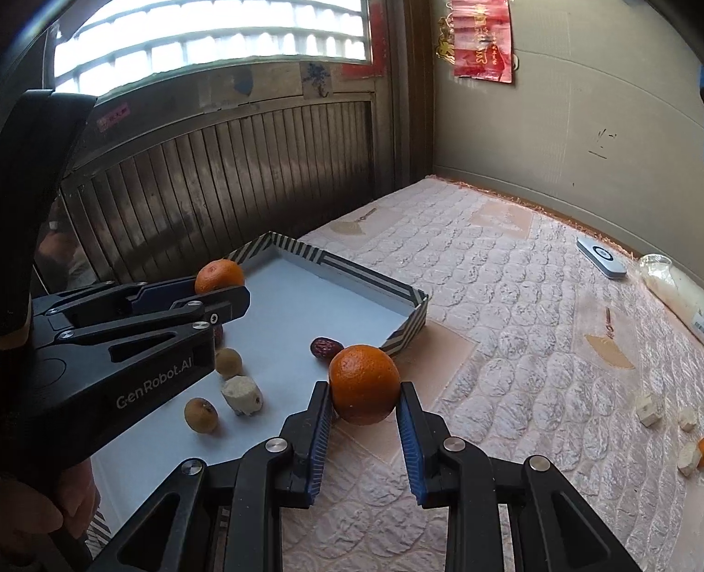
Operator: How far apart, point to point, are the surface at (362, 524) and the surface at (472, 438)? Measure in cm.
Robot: 10 cm
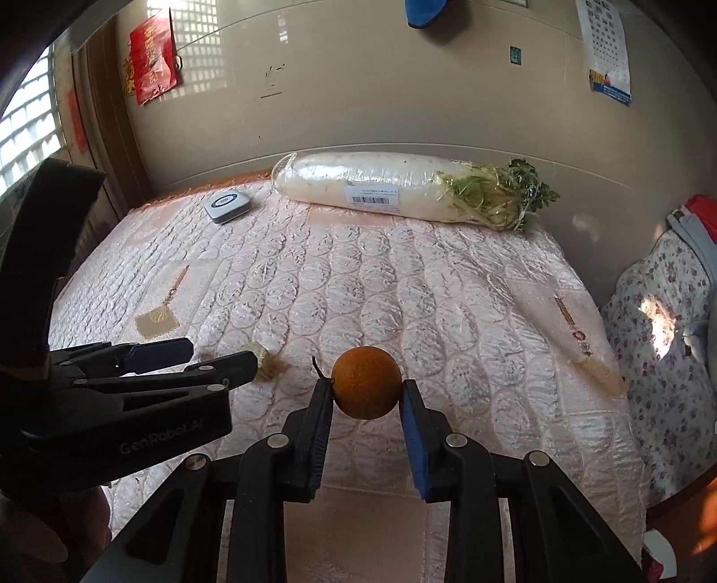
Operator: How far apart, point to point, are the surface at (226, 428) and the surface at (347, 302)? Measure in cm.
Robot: 14 cm
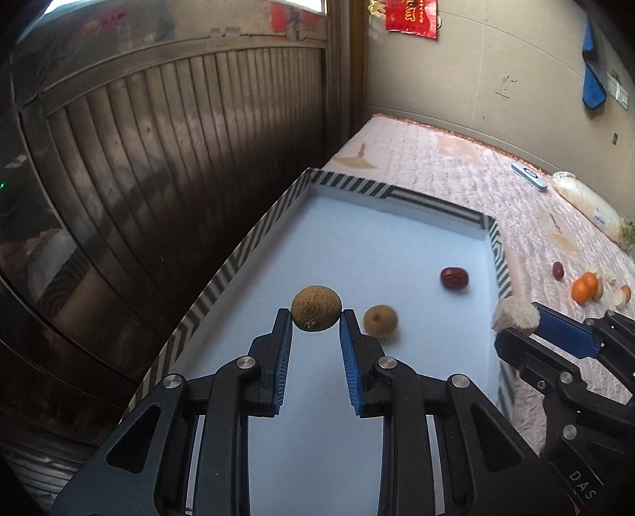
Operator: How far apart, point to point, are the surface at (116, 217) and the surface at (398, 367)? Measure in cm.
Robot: 25 cm
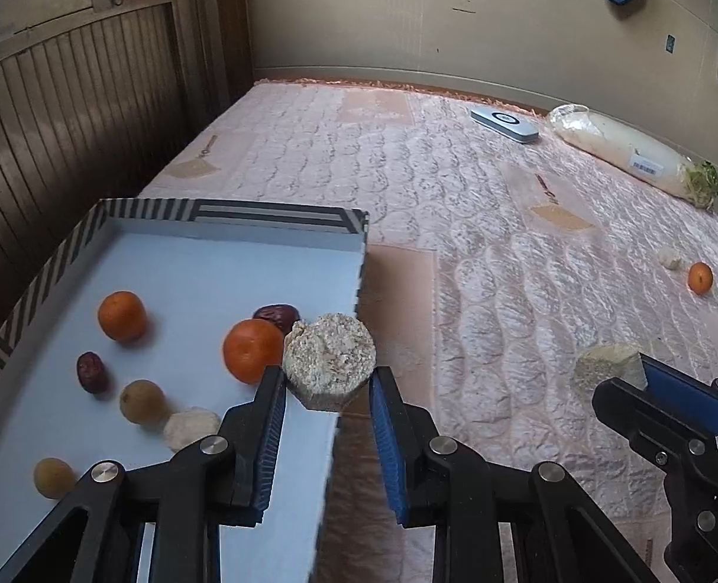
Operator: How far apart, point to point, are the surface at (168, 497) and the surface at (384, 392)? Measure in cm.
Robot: 7 cm
